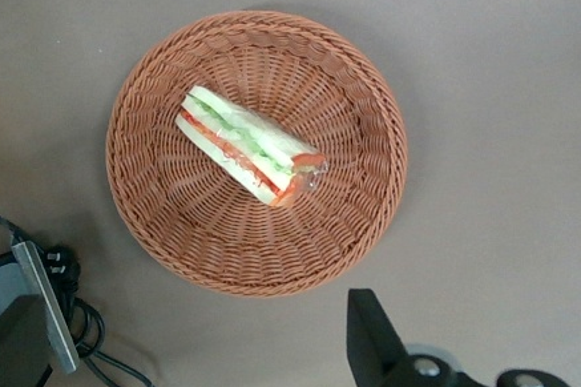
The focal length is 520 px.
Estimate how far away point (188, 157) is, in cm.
54.4
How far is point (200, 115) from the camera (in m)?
0.493
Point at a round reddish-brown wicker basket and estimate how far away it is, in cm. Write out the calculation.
Pixel: (278, 64)
Endpoints: (107, 153), (406, 153)
Size in the image = 406 - 107 = 299 px
Physical size: about 29.0 cm
Depth = focal length * physical size / size in the image = 520 * 29.0 / 299 = 50.4 cm
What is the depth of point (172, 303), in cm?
60.3
